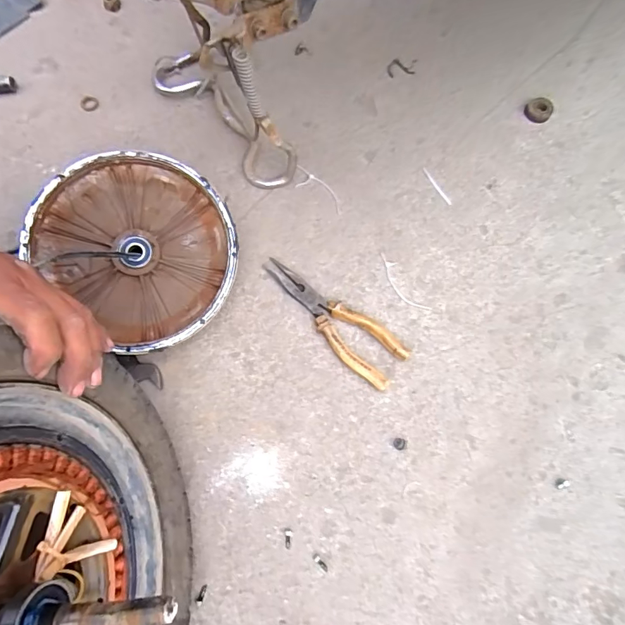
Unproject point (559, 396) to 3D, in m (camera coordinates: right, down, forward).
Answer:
(0.269, 0.092, 0.466)

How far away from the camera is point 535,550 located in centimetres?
42.0

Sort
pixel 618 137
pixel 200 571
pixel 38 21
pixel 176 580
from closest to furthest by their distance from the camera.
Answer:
1. pixel 176 580
2. pixel 200 571
3. pixel 618 137
4. pixel 38 21

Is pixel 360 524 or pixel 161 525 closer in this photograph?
pixel 161 525

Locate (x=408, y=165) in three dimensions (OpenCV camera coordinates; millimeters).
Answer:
(126, -193, 560)

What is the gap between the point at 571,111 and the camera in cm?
57.9

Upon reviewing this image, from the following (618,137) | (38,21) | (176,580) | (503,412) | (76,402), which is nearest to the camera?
(76,402)

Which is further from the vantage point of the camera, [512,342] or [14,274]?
[512,342]

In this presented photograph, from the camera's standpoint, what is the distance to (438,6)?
2.143 feet

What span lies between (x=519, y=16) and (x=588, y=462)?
618mm

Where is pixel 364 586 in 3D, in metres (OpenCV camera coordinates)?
(0.051, 0.265, 0.414)

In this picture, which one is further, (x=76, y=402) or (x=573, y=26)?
(x=573, y=26)

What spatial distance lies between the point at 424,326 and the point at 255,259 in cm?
21.5

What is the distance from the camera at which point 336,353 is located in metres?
0.47

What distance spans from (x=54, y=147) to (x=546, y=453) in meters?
0.70

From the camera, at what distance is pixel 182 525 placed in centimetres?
39.1

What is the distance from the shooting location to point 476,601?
40.8 cm

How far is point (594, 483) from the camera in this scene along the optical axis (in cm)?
43.7

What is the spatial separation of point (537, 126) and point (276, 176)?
359 millimetres

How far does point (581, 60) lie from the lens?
1.980 ft

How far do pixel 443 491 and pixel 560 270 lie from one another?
29.3 cm

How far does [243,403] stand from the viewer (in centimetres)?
46.6

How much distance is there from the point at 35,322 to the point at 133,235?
0.762ft
